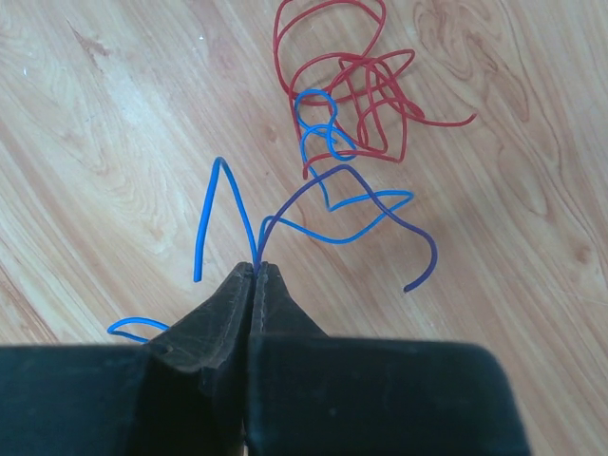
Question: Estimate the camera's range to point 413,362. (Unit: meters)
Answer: The depth is 0.033 m.

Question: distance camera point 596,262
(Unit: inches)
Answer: About 9.3 in.

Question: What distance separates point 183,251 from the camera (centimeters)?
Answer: I'd say 24.1 cm.

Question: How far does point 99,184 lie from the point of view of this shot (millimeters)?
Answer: 233 mm, roughly.

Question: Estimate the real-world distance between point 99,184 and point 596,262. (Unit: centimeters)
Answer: Just about 28.6 cm.

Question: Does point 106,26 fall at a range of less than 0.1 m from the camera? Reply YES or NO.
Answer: NO.

